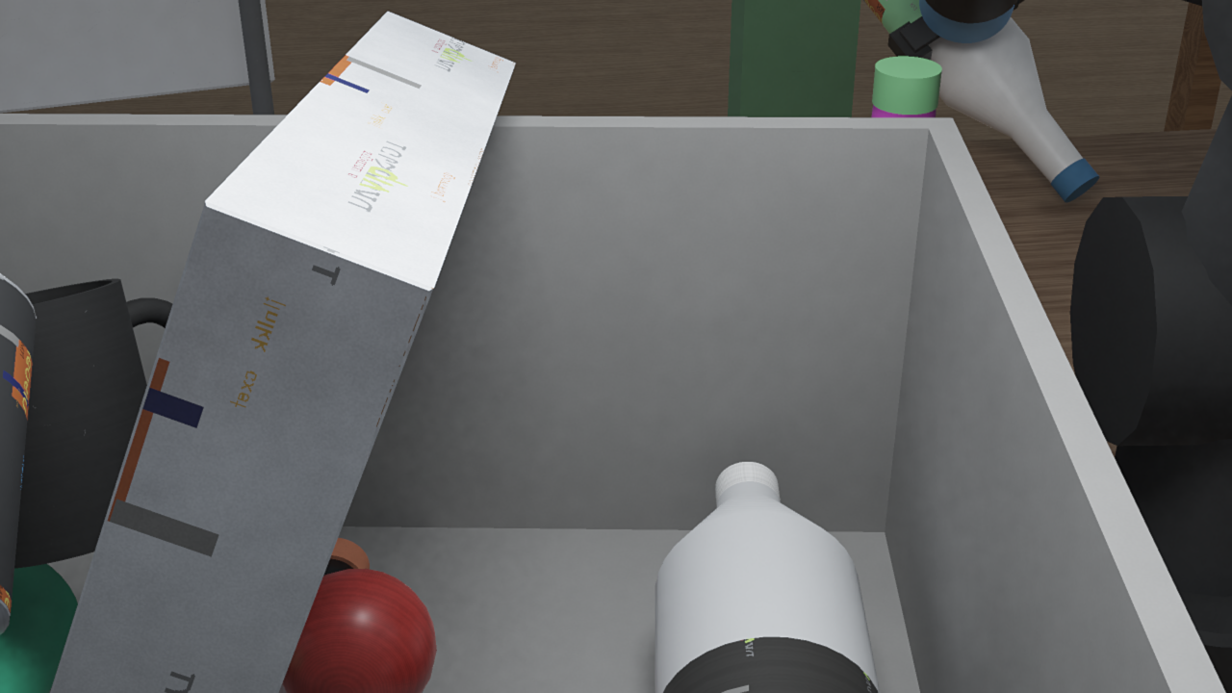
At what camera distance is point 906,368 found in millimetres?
689

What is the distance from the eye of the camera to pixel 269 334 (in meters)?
0.367

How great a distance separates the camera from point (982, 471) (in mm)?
531

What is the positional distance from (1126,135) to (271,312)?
997 millimetres

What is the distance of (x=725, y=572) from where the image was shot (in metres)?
0.586

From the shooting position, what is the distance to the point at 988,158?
1.170m

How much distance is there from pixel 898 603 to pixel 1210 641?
138 millimetres

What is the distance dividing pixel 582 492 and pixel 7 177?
0.305 m

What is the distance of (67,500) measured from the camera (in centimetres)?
51.1

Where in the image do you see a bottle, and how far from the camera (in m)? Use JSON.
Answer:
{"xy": [1001, 94], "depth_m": 1.083}

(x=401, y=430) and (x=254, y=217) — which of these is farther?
(x=401, y=430)

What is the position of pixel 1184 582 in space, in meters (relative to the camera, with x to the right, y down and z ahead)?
(0.251, 0.104, 0.653)

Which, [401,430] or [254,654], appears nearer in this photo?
[254,654]

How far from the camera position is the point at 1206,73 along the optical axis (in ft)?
9.581

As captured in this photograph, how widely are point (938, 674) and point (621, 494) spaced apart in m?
0.195

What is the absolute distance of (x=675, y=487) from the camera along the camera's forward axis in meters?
0.736

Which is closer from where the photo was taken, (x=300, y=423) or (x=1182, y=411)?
(x=300, y=423)

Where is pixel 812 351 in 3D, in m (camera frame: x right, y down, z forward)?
(0.092, 0.002, 0.695)
